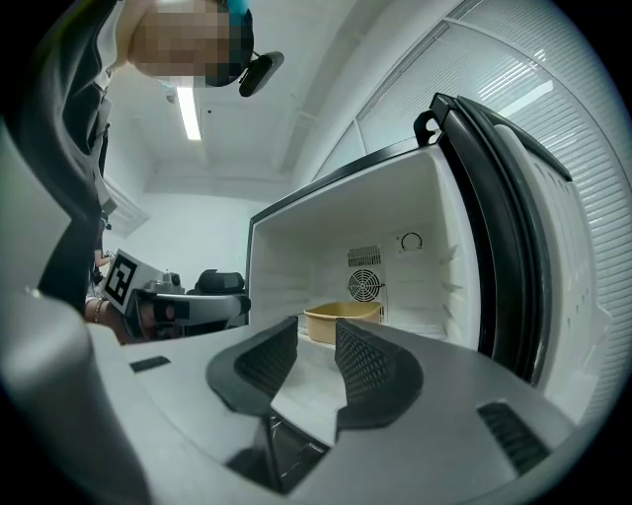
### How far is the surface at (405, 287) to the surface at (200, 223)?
~294.2 cm

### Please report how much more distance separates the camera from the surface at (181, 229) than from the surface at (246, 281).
~170.6 cm

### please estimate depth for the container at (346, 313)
~33.3 cm

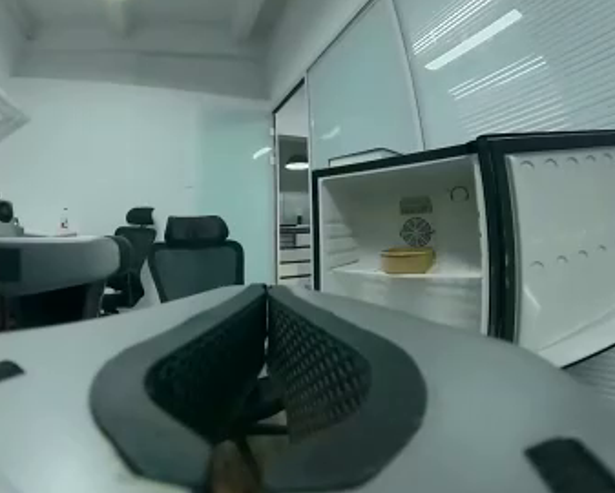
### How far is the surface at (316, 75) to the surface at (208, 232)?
~150.7 cm

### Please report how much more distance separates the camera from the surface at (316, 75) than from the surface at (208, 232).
~46.2 cm

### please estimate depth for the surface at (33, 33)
~159.3 cm

